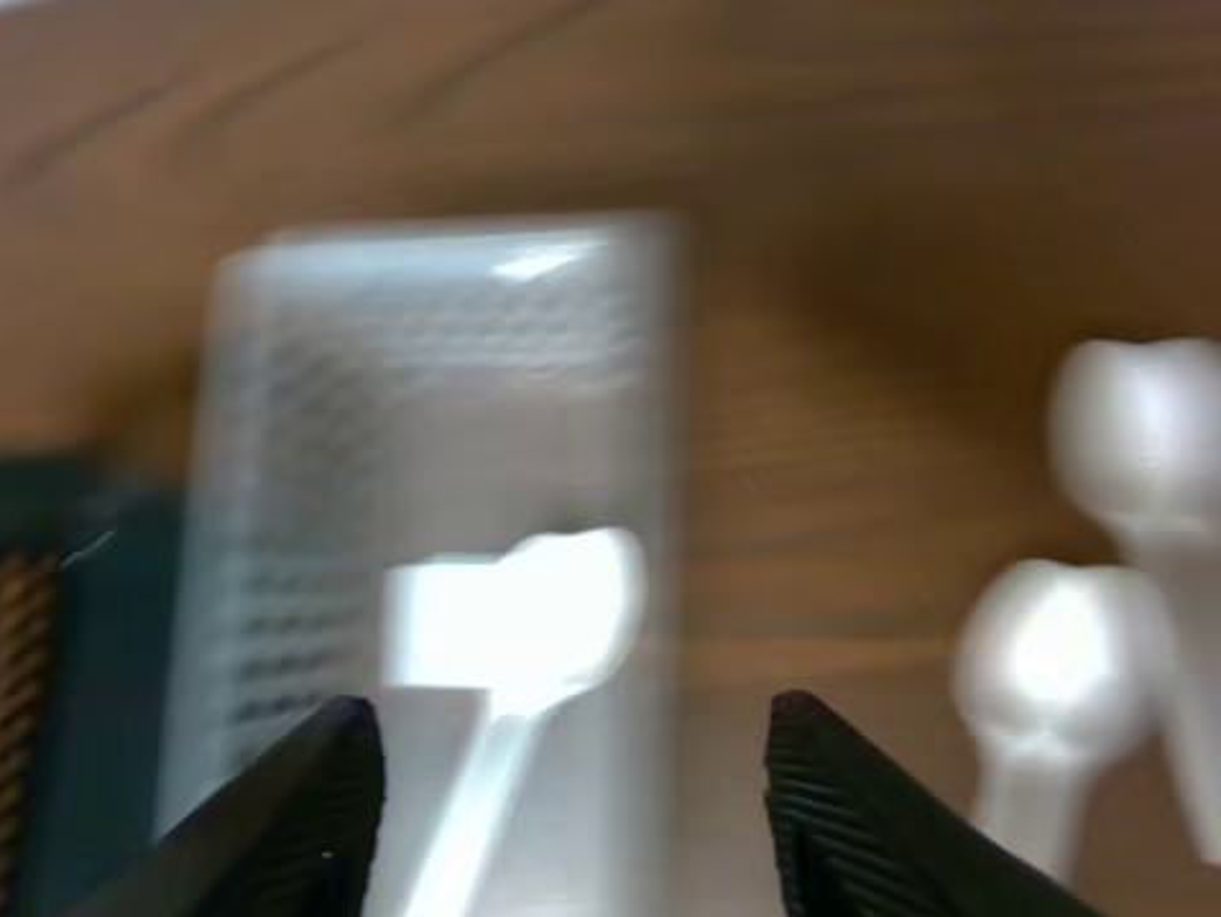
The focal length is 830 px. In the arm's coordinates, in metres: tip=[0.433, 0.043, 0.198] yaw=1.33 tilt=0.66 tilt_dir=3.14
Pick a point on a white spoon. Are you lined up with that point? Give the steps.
White spoon: pixel (1166, 443)
Spot straight below the gripper: (668, 675)
Error right in the picture: about 0.169 m
Error up in the picture: about 0.078 m
Picture right, in the arm's axes = (cos(yaw), sin(yaw)) = (cos(1.33), sin(1.33)) = (0.238, 0.971)
Picture up, in the arm's axes = (-sin(yaw), cos(yaw)) = (-0.971, 0.238)
Move = error right * picture right + error up * picture up = 0.169 * (0.238, 0.971) + 0.078 * (-0.971, 0.238) = (-0.036, 0.183) m
New position = tip + move = (0.433, 0.043) + (-0.036, 0.183) = (0.397, 0.226) m
Distance to move = sqrt((-0.036)^2 + 0.183^2) = 0.187 m
Lined up (within 0.02 m)? 0.187 >= 0.02, so no
